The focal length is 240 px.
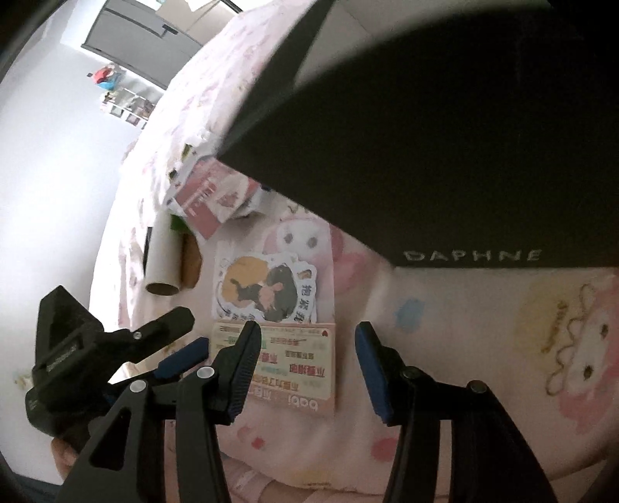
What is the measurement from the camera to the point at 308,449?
0.154 meters

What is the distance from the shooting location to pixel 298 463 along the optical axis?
153 mm

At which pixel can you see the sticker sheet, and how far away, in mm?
[267,286], 206 mm

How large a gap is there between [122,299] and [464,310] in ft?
2.002

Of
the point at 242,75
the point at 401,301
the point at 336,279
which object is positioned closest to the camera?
the point at 401,301

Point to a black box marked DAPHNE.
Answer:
(444,135)

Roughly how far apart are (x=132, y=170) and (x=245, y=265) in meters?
1.008

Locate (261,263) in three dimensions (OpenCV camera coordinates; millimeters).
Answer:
(-41, -2, 216)

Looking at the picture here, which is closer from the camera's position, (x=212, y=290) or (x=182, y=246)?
(x=212, y=290)

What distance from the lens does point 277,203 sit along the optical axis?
223 millimetres

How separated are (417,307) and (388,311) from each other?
2.0cm

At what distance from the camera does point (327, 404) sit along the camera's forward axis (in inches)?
6.21

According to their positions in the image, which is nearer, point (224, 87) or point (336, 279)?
point (336, 279)

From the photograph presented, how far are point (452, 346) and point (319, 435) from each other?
0.400 feet

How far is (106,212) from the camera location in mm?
1619

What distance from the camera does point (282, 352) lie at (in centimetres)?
18.5

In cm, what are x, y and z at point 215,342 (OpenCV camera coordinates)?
(-9.3, 7.9, 22.2)

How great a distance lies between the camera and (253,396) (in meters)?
0.196

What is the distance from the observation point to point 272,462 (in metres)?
0.165
